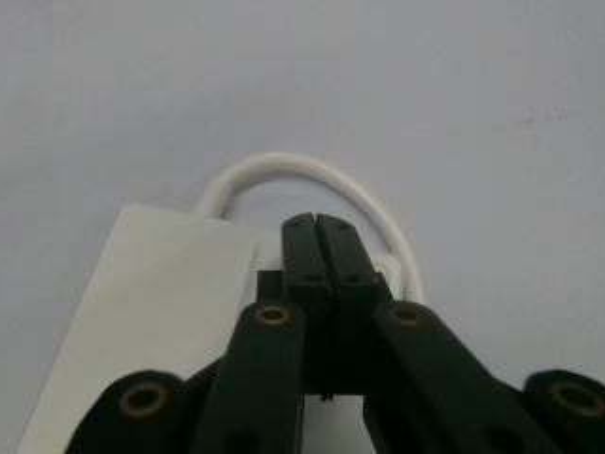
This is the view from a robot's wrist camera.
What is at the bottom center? A black gripper
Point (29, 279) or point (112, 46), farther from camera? point (112, 46)
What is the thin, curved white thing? A white cord
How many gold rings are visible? There are four gold rings.
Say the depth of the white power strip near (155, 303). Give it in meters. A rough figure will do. about 0.11 m
